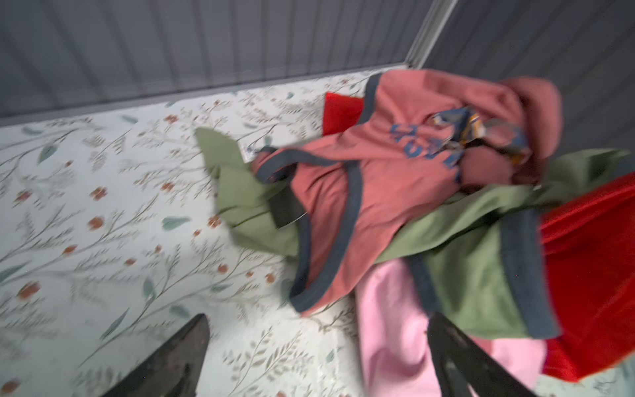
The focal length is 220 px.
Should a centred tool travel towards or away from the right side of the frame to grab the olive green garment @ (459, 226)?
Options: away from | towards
towards
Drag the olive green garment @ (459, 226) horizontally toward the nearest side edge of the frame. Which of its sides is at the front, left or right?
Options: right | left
right
